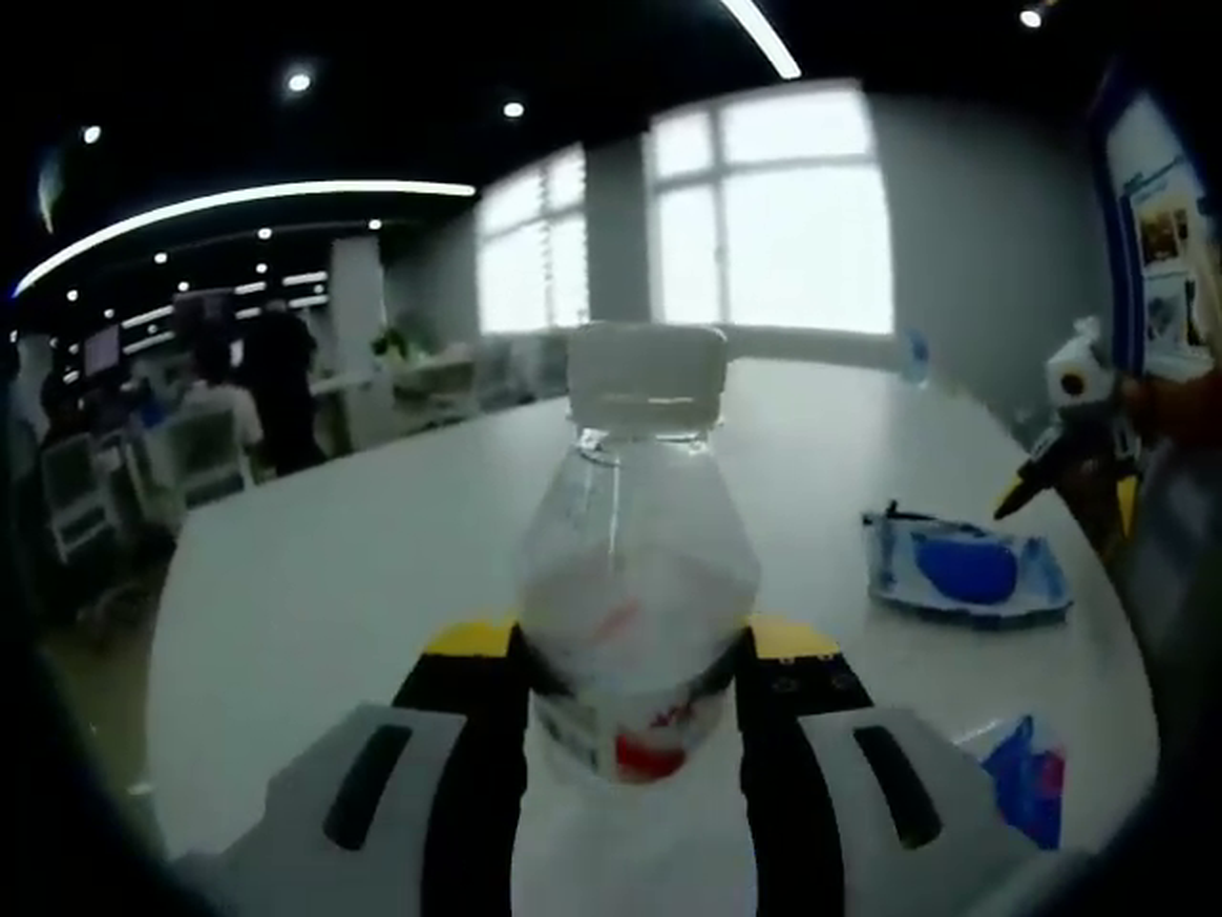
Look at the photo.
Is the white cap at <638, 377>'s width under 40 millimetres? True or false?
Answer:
True
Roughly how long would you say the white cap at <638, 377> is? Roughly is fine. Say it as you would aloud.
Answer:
Twenty-nine millimetres
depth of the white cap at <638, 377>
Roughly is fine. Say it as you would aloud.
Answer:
Seventy-two millimetres
